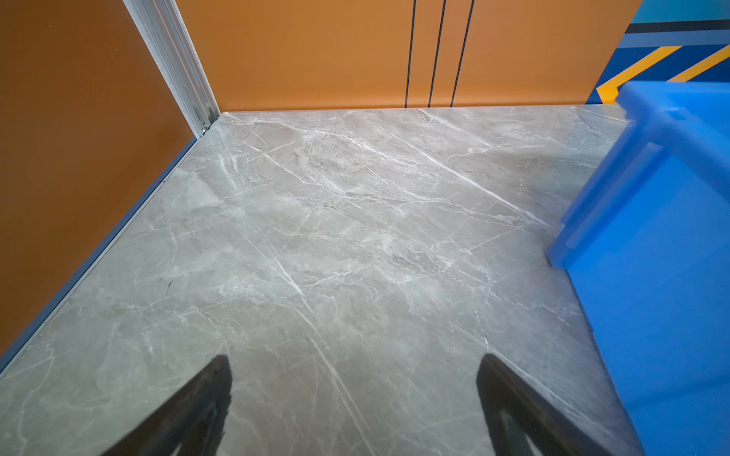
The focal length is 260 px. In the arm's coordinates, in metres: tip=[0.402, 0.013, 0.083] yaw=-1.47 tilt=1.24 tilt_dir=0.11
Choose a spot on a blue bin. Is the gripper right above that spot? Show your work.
Blue bin: at (640, 247)
Going straight down, the gripper lands at: (360, 413)
Gap right in the picture ≈ 0.147 m
Gap up in the picture ≈ 0.052 m
Picture right, in the arm's axes = (cos(yaw), sin(yaw)) = (cos(-1.47), sin(-1.47)) = (0.101, -0.995)
Picture up, in the arm's axes = (-sin(yaw), cos(yaw)) = (0.995, 0.101)
Move = gap right * picture right + gap up * picture up = 0.147 * (0.101, -0.995) + 0.052 * (0.995, 0.101) = (0.067, -0.141) m
New position = tip + move = (0.402, 0.013) + (0.067, -0.141) = (0.469, -0.128) m
Distance to move = sqrt(0.067^2 + (-0.141)^2) = 0.156 m
Lined up (within 0.02 m)? 0.156 >= 0.02, so no
